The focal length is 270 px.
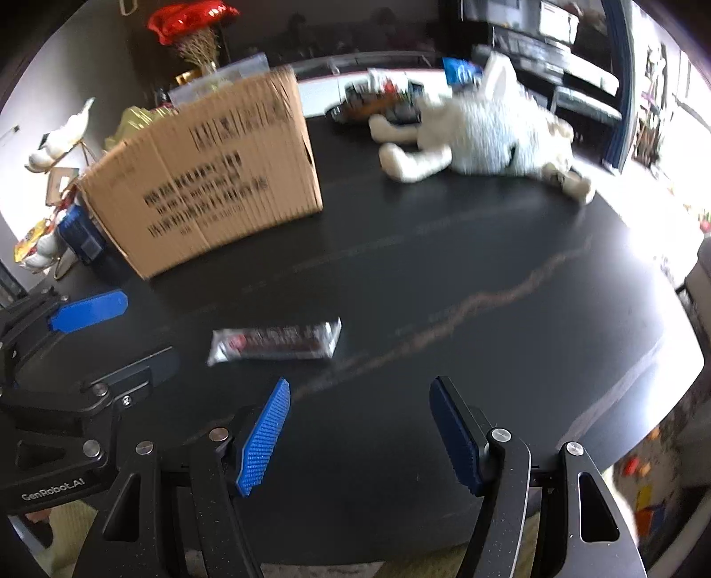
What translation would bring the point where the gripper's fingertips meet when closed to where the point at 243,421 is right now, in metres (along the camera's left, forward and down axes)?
(0.040, -0.049, 0.002)

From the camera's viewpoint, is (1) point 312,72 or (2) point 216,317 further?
(1) point 312,72

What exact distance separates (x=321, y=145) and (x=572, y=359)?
0.438 metres

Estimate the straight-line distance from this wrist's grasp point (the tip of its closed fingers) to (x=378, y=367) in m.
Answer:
0.059

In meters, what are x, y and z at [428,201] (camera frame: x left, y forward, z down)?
(-0.076, 0.281, -0.116)

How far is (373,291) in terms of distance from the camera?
8.70 inches

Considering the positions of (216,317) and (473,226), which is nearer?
(216,317)

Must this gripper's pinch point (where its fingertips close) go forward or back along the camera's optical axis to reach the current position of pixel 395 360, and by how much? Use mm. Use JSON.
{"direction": "forward", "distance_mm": 59}

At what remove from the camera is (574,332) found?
18.2 cm

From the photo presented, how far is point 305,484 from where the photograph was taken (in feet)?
0.479

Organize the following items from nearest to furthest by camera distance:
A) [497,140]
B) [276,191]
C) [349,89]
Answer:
[276,191] → [497,140] → [349,89]

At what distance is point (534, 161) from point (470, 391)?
32.2 centimetres

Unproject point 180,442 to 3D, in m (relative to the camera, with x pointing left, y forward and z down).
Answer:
(0.141, 0.161, 0.107)

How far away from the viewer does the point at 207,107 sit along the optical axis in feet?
0.489

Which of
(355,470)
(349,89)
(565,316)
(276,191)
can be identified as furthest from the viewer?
(349,89)

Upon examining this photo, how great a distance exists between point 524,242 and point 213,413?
0.322 meters

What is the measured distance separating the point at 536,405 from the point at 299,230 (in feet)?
0.868

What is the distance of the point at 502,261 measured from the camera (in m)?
0.229

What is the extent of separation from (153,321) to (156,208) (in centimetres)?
11.4

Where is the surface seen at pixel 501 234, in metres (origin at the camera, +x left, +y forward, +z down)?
(-0.145, 0.248, -0.074)

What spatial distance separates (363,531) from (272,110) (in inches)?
12.27

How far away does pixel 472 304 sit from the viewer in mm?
207

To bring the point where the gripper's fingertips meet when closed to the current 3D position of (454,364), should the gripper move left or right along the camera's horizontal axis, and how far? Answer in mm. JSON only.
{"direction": "right", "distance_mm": 65}

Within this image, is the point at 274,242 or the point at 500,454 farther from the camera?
the point at 274,242

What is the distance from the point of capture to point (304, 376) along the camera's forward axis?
0.187m

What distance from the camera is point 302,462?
15.5cm

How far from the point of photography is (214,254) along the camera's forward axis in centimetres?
26.4
